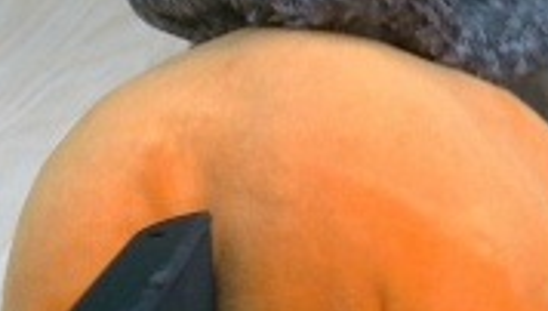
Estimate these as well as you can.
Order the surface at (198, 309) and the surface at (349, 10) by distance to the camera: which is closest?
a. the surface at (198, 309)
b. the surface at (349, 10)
a. the surface at (198, 309)
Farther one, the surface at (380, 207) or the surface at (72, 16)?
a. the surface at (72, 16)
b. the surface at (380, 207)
a. the surface at (72, 16)
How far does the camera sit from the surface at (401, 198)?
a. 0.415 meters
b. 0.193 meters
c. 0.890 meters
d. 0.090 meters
d. 0.090 meters
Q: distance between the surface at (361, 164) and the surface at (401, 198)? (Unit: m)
0.007 meters
